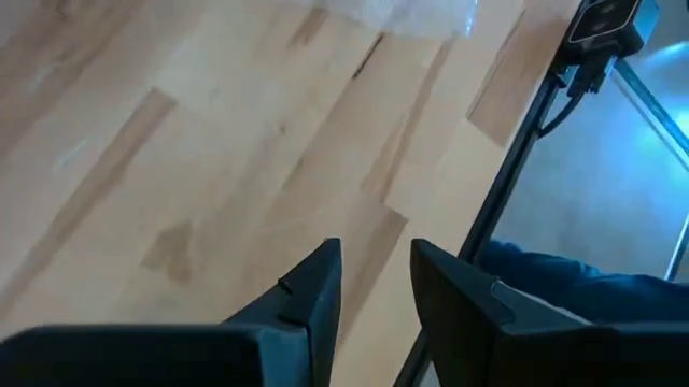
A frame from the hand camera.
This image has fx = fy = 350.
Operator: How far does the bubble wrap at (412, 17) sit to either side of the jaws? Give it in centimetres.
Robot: About 3.5 centimetres to the right.
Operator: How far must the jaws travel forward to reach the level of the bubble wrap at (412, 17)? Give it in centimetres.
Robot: 17.4 centimetres in the pointing direction.
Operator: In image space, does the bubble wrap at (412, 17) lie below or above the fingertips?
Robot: The bubble wrap at (412, 17) appears above the fingertips in the image.
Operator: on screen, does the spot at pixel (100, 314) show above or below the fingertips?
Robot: The spot at pixel (100, 314) appears below the fingertips in the image.
